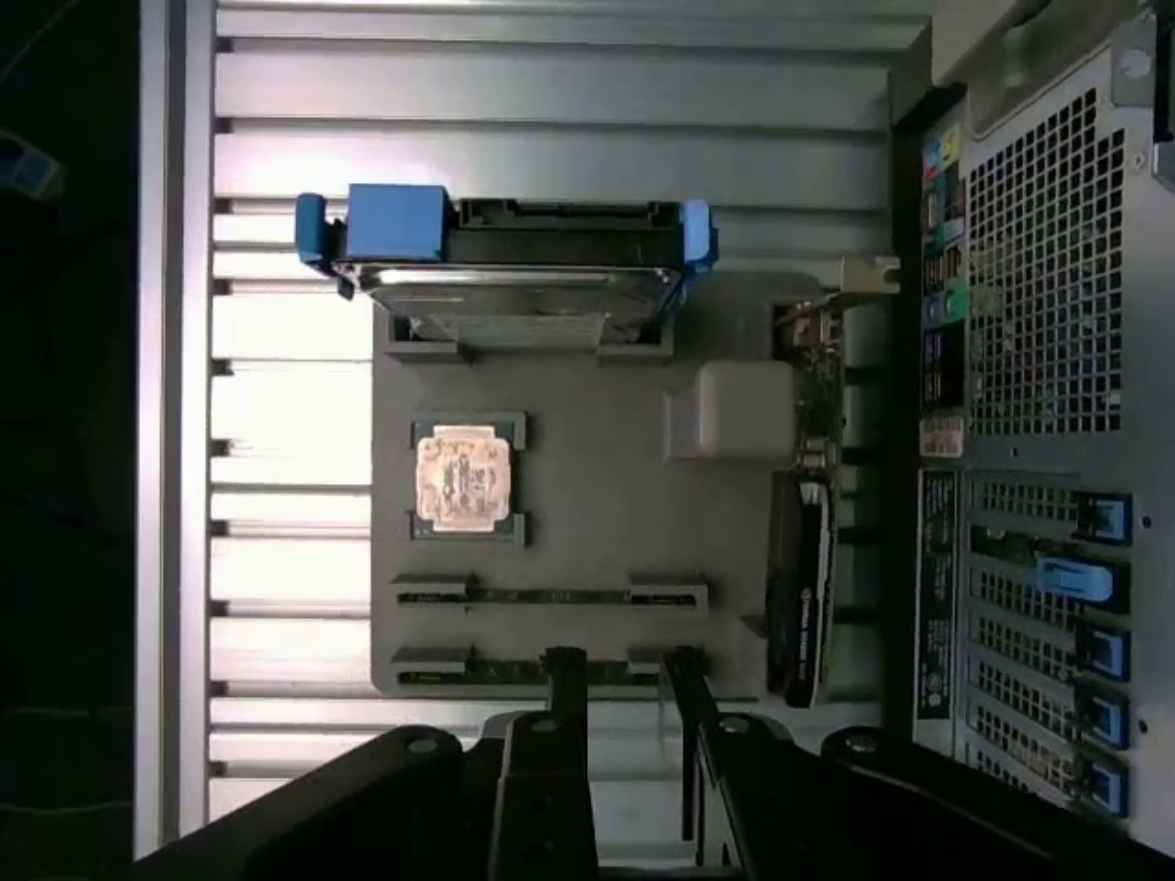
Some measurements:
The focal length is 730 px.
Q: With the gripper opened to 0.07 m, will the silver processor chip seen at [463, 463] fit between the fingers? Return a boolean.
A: True
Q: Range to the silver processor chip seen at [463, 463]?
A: 34 cm
